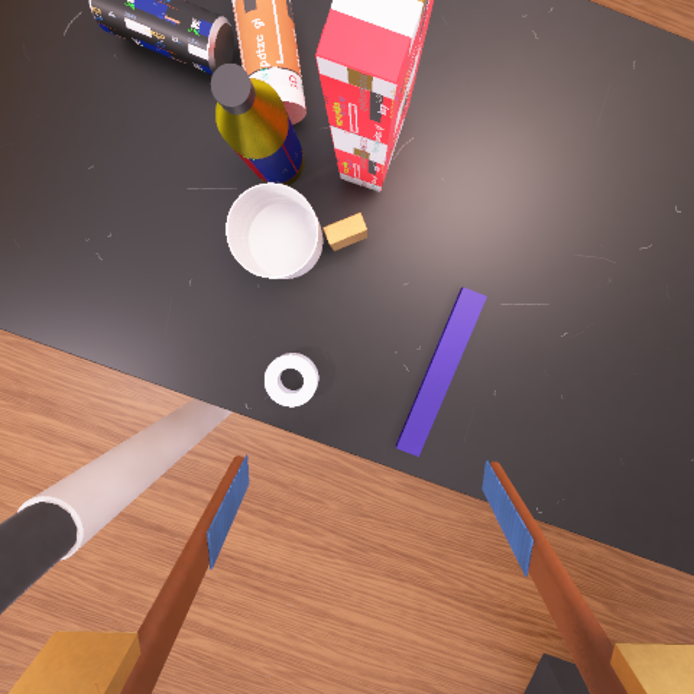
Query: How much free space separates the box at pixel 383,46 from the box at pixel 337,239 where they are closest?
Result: around 39 millimeters
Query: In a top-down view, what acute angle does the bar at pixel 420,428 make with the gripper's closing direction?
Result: around 70°
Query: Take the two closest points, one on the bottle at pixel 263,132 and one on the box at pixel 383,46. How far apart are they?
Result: around 44 millimeters
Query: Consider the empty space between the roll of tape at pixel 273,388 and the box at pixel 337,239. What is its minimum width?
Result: around 131 millimeters
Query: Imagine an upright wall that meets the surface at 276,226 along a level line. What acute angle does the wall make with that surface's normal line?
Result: around 0°
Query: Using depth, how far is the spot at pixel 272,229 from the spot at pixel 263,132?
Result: around 140 millimeters
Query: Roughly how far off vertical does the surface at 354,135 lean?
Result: around 0°
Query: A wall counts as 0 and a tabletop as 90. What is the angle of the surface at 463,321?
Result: around 90°
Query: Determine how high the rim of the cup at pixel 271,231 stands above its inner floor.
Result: around 67 millimeters
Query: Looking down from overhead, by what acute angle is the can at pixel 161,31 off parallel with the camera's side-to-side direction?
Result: around 21°
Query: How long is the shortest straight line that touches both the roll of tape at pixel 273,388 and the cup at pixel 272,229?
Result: around 89 millimeters
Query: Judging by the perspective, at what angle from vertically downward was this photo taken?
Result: around 8°
